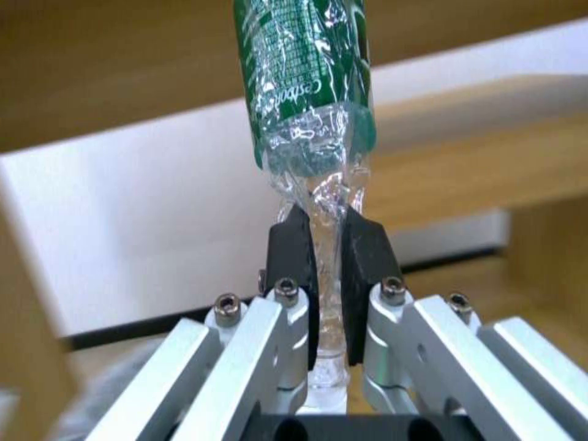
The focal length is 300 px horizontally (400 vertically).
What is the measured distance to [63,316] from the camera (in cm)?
97.6

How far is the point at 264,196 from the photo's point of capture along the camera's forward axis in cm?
92.9
